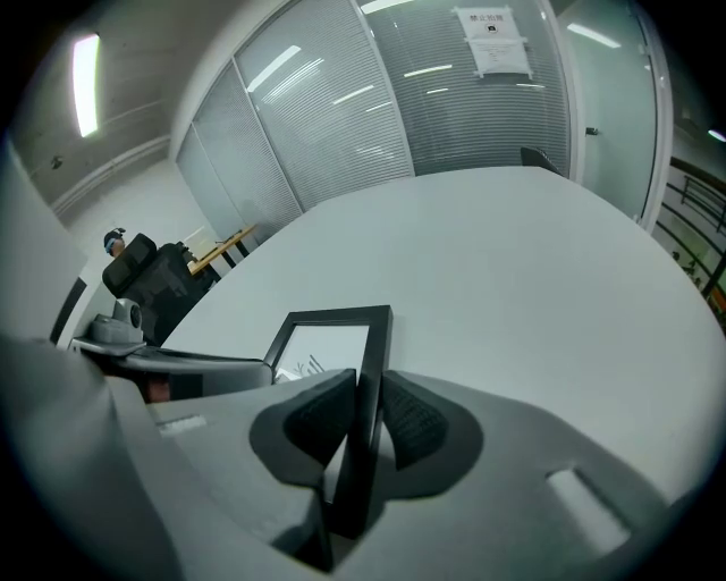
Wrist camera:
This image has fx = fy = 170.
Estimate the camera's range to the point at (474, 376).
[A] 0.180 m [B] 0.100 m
B
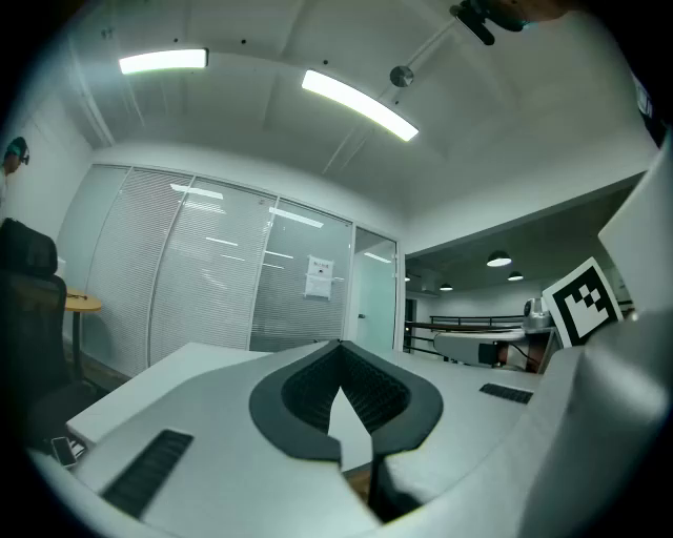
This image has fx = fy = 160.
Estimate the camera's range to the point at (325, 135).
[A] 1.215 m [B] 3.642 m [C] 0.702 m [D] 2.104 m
D
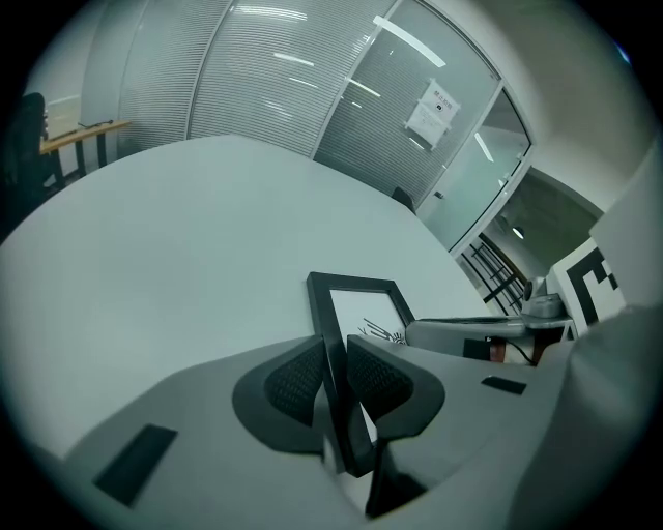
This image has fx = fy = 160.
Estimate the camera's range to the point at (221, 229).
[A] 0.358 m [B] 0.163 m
B
